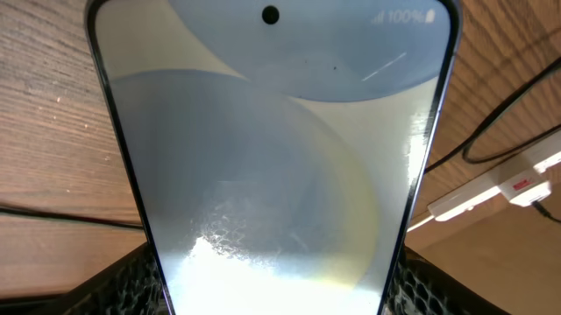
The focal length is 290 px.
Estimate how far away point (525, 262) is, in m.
0.670
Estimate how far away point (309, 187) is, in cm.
7.3
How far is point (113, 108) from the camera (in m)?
0.065
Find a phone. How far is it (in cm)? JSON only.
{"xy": [275, 94], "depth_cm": 6.2}
